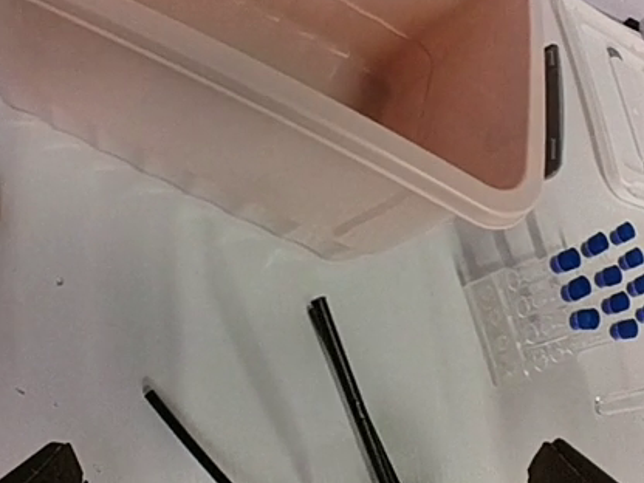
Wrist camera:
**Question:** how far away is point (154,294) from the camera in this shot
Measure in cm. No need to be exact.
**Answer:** approximately 27 cm

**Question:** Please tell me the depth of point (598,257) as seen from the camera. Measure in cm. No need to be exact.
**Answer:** approximately 36 cm

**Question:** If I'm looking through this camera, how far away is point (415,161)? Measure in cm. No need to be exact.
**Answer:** approximately 18 cm

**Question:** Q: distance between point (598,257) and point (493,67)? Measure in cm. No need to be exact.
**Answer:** approximately 18 cm

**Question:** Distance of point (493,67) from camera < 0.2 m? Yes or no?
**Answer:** no

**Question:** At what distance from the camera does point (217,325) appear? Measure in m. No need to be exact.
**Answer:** approximately 0.28 m

